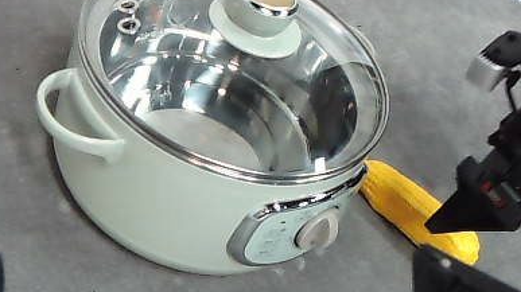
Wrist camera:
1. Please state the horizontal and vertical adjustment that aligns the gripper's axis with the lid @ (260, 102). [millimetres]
48 mm right, 90 mm down
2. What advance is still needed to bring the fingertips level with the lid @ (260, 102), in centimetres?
about 43.1 cm
